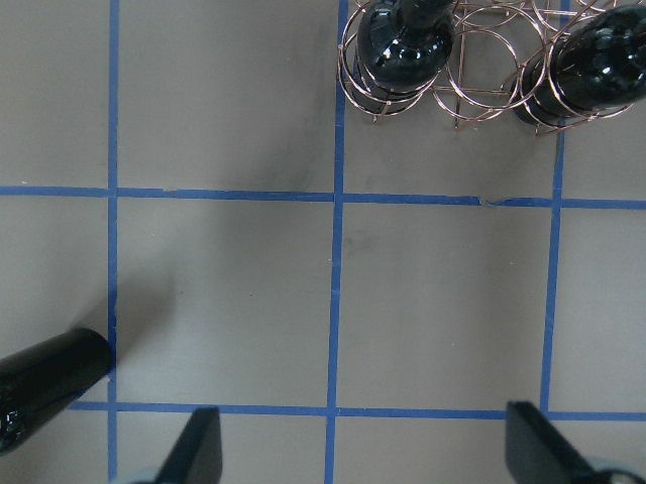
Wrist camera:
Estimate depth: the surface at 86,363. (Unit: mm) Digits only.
461
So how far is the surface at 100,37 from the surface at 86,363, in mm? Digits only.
338
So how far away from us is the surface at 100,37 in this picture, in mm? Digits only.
492
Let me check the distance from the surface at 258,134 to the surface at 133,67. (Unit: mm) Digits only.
150
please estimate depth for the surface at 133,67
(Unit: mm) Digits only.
494
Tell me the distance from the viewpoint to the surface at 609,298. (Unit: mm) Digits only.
514
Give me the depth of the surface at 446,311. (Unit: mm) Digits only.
514
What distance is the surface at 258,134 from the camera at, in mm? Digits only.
500
